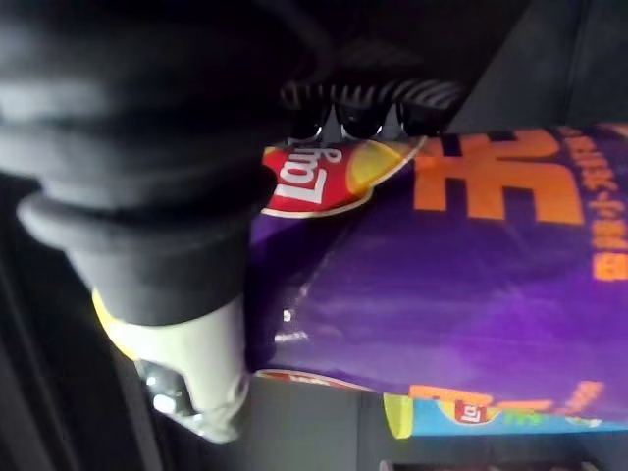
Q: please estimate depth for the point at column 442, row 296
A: 7.0 cm
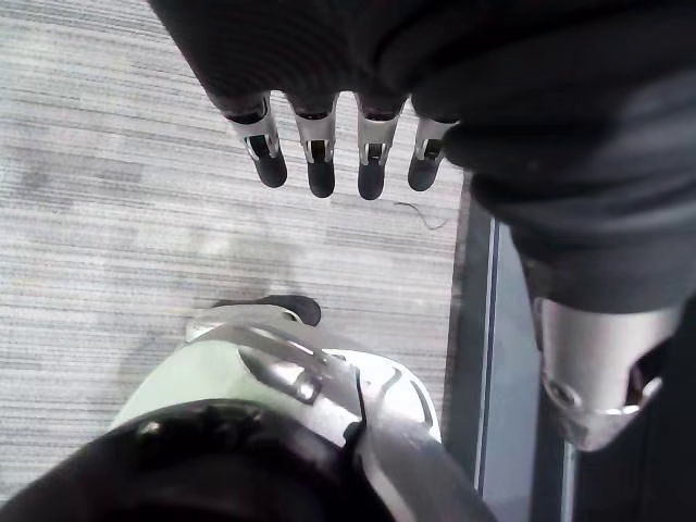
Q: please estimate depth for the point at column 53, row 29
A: 49.9 cm
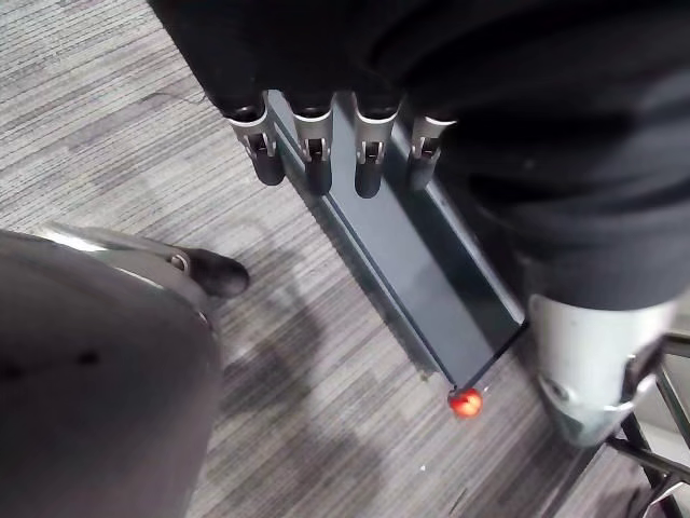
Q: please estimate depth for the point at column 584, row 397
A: 10.2 cm
